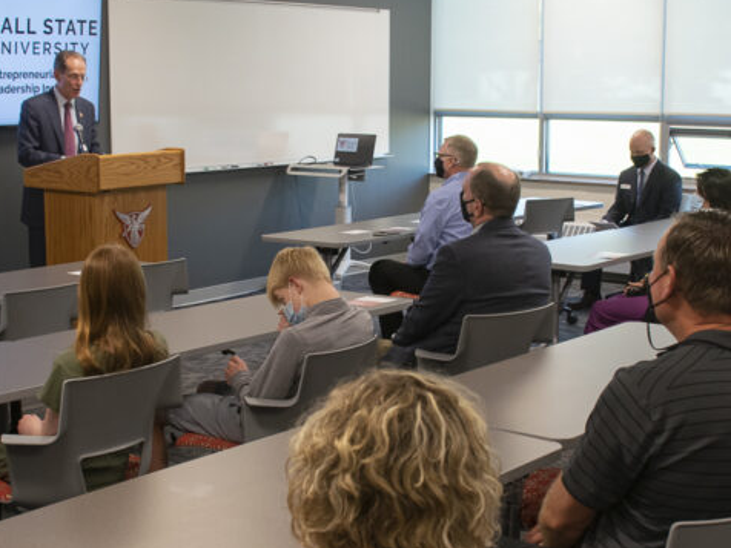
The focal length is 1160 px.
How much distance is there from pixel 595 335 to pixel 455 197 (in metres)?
2.38

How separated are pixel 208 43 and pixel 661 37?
4.08 meters

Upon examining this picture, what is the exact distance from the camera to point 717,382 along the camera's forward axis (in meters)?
2.30

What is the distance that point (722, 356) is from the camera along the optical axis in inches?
91.9

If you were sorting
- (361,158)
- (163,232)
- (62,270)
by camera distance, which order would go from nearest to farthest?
(62,270) → (163,232) → (361,158)

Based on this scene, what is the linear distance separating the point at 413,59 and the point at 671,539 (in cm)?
982

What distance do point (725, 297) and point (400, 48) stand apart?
927 cm

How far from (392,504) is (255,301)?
3684 millimetres

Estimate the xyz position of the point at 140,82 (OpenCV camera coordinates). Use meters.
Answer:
(-1.70, -1.45, 8.77)

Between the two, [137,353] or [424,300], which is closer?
[137,353]

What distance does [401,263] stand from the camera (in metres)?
7.02

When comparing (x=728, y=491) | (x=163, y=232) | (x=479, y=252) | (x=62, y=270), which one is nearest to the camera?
(x=728, y=491)

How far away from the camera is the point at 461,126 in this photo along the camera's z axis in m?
11.9

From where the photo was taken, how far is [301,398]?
3.67m

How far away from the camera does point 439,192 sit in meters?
6.69

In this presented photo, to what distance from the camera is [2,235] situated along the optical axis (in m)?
7.97

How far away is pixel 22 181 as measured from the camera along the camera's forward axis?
8.00 metres

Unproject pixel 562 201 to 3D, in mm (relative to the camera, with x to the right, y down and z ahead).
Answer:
(1478, -541, 8768)

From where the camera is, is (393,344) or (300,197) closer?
(393,344)

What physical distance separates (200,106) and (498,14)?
352 centimetres

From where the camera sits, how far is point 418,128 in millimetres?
11839

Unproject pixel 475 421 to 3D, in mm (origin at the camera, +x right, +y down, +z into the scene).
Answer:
(142, 192, 1513)

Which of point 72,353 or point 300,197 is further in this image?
point 300,197
